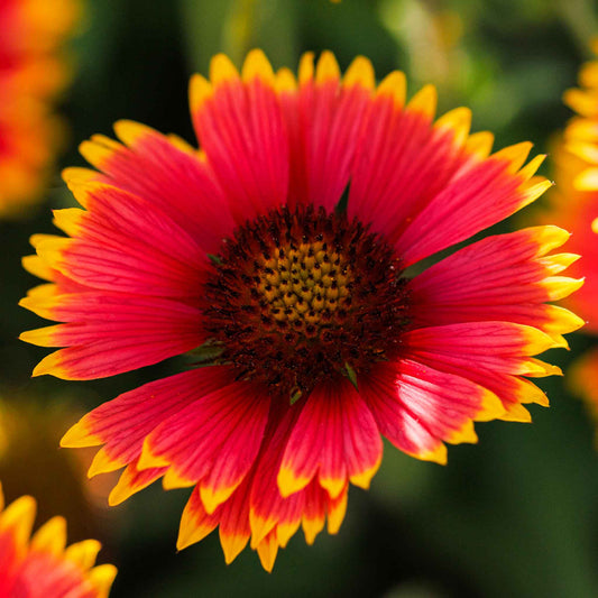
Query: please estimate depth for the petal seen at (112, 333)
Use inches. Just the number.
Result: 5.6
Query: How much distance separates the camera from the flower seen at (296, 293), in inches? Just the number.
Result: 5.9
Query: Guess how far the red and yellow petal seen at (489, 281) is from the lens. Use inches. Just the number.
Result: 5.5
Query: Has the red flower petal seen at (244, 134) got more than 10 inches of space between it and the camera?
Result: No.
Query: Which is the closer of the two, the spot at (522, 84) or the spot at (419, 147)?
Result: spot at (419, 147)
Query: From the camera, how far is the spot at (391, 424), in inches? Just the number.
Result: 5.2
Query: Distance from camera to the spot at (6, 367): does it exceed 5 inches?
Result: Yes.
